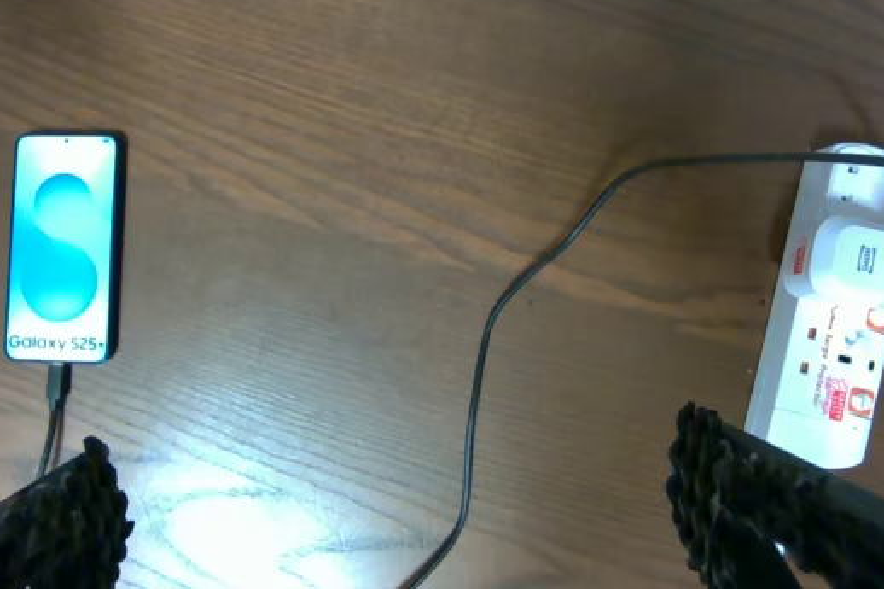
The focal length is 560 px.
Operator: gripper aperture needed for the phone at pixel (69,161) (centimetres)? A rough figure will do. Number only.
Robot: 8
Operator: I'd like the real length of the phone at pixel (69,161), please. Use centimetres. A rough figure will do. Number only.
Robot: 16
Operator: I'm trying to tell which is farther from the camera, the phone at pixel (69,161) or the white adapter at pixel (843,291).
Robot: phone
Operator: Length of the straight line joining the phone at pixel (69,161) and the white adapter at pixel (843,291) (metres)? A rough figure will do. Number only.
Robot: 0.49
